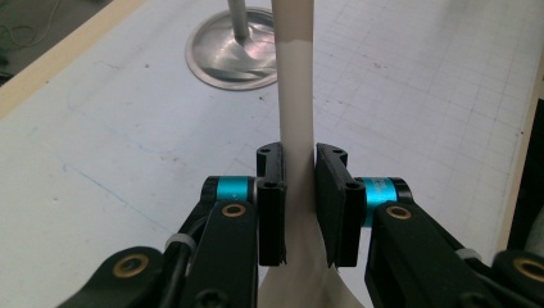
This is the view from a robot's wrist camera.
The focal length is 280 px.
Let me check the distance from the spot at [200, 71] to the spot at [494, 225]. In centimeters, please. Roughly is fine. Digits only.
34
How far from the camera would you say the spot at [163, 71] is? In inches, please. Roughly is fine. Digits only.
13
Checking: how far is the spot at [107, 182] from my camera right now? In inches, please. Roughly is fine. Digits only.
11
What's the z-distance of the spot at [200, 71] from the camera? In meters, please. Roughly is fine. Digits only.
0.33
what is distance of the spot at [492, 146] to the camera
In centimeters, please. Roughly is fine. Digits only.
28
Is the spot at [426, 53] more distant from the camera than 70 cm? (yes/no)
No.
